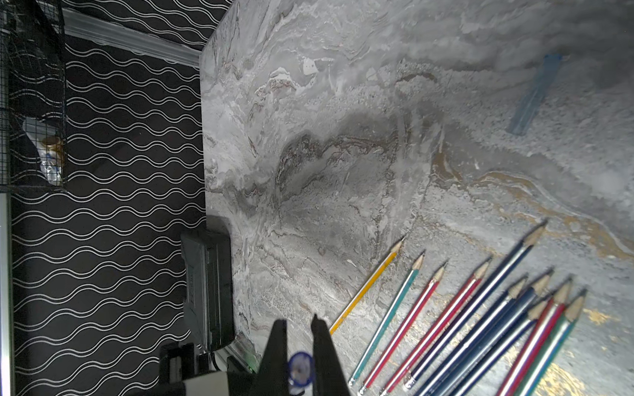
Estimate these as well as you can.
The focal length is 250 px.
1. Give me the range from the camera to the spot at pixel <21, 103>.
~50.2 centimeters.
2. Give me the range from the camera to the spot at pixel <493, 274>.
~19.4 centimeters.
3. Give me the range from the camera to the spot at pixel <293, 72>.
~37.2 centimeters.
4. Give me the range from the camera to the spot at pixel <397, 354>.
~25.4 centimeters.
